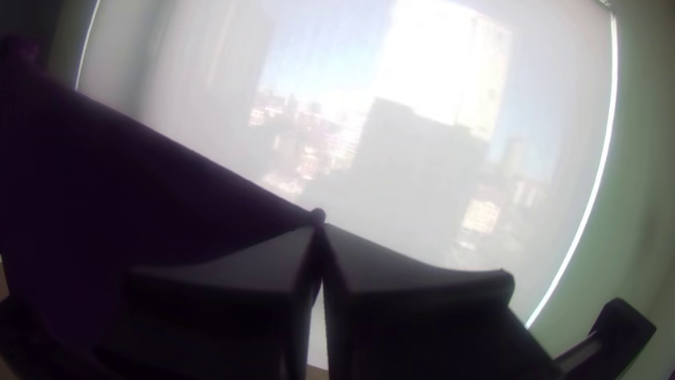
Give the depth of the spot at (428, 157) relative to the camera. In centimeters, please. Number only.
57.6
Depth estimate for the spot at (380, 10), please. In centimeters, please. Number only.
50.3
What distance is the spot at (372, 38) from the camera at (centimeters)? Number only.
52.4
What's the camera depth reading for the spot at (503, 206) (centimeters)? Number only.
57.6
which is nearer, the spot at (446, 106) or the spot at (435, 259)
spot at (446, 106)
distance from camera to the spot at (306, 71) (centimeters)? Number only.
56.4
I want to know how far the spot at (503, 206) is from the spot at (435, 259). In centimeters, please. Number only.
21.0
